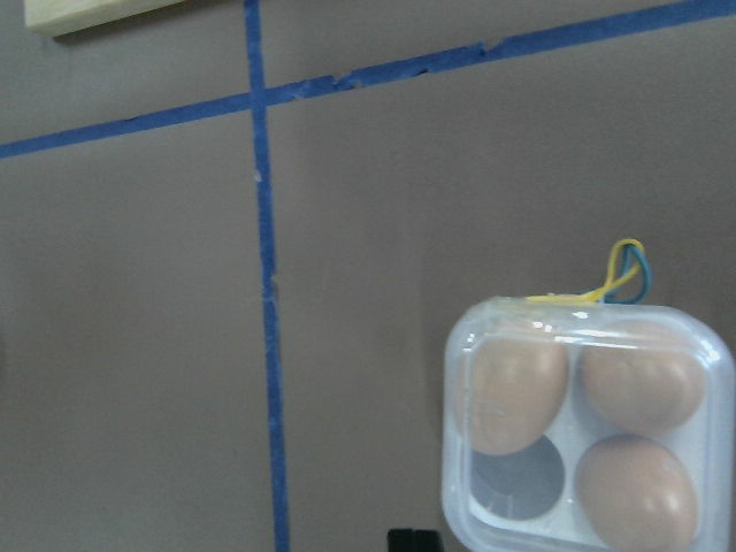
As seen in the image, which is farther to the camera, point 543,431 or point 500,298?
point 500,298

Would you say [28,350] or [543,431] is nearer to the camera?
[543,431]

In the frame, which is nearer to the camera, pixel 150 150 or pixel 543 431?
pixel 543 431

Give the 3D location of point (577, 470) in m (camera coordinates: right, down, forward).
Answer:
(0.084, 0.079, 0.213)

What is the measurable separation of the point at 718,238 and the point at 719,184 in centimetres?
2.3

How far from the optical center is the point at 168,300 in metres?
0.34

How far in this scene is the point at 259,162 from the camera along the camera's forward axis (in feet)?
1.02

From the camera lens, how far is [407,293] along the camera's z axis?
280 millimetres

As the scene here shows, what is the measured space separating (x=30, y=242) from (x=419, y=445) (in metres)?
0.30

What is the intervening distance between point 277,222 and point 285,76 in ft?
0.27

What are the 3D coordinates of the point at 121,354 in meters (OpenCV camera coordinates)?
(-0.163, 0.053, 0.350)

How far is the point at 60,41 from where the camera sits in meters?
0.36

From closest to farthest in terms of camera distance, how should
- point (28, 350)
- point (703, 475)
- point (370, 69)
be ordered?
point (703, 475) < point (370, 69) < point (28, 350)

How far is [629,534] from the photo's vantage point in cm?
19.8

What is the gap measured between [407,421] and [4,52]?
0.39 metres

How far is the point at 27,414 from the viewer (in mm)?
383

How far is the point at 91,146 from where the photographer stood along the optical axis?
35.5 cm

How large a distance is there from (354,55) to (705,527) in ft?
0.88

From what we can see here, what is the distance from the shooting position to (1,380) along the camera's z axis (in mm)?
392

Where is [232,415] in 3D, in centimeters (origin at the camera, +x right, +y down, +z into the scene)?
(-8.2, 8.5, 32.1)

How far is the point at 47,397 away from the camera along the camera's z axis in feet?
1.23

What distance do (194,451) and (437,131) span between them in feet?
0.79

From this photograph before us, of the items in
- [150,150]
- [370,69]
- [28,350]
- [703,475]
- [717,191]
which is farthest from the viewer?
[28,350]
